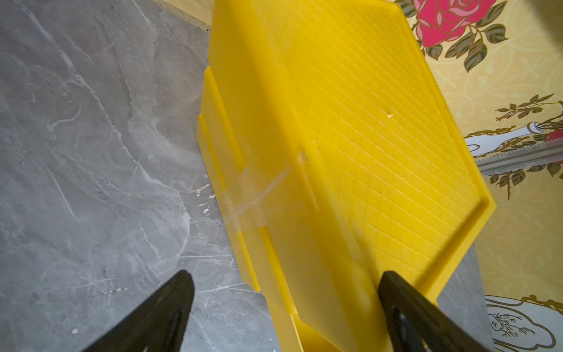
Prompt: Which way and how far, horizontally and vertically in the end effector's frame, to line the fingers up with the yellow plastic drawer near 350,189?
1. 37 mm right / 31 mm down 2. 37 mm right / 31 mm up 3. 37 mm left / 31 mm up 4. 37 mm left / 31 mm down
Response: 2

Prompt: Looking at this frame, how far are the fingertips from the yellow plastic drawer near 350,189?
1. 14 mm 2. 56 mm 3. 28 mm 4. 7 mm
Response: 2

